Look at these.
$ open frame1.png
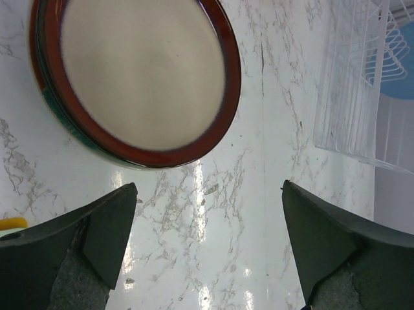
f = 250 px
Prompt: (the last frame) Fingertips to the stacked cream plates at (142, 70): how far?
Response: 5.8 inches

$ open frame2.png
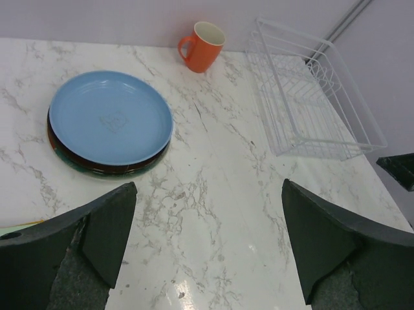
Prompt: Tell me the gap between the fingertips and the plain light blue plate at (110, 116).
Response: 14.6 inches

